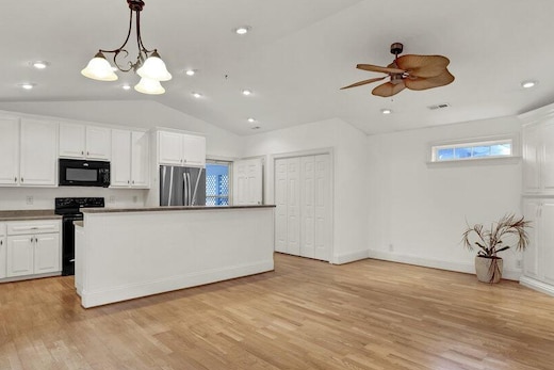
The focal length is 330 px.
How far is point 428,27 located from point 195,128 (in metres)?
5.03

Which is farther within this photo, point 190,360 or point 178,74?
point 178,74

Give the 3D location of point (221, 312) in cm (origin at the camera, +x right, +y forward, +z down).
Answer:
(-60, 342, 136)

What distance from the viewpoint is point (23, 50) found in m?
3.26

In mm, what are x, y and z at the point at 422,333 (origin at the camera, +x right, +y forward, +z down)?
(1333, 2974, 1361)

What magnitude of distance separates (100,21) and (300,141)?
430 centimetres

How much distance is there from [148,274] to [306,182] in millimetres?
3560

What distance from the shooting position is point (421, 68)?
2.94m

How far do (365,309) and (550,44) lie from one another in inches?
130

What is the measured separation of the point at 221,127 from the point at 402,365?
6.18 m

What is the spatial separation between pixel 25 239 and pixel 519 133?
7413 millimetres

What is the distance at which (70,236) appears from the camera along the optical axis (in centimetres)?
498

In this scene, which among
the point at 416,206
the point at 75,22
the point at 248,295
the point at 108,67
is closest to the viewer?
the point at 108,67

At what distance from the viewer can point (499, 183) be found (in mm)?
5132

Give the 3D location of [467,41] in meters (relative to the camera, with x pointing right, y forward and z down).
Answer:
(1.97, 3.46, -1.49)

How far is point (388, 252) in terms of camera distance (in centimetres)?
634

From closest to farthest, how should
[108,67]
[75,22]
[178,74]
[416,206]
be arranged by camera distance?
[108,67] < [75,22] < [178,74] < [416,206]

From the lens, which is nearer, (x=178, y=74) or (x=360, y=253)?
(x=178, y=74)

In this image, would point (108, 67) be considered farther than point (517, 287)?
No

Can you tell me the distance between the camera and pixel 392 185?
20.8 feet

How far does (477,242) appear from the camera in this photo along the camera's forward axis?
530 cm

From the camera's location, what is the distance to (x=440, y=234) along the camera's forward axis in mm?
5695

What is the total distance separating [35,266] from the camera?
185 inches
